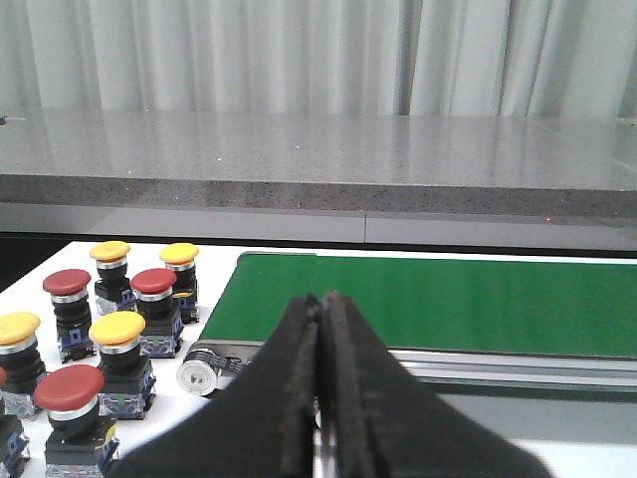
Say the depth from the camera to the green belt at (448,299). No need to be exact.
408 mm
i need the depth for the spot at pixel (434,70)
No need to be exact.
1095 mm
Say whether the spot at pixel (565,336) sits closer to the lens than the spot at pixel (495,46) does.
yes
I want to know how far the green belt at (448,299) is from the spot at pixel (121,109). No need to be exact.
1018 mm
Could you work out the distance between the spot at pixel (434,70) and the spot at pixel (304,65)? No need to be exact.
293 mm
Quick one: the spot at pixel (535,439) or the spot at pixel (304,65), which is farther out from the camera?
the spot at pixel (304,65)
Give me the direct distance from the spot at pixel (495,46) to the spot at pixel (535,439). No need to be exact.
903 mm
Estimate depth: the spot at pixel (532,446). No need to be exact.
352 mm
